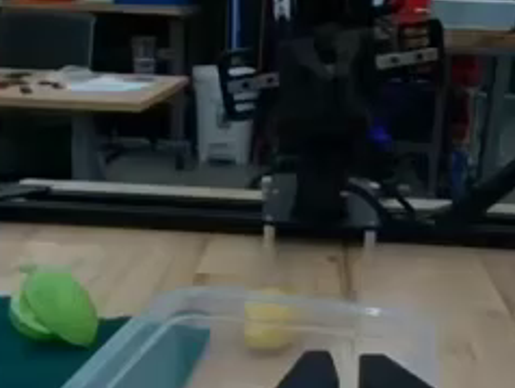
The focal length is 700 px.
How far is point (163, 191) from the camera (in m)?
0.89
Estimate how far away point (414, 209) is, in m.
0.78
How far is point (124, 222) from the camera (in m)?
0.77
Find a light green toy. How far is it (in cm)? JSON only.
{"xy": [50, 306], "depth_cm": 50.0}
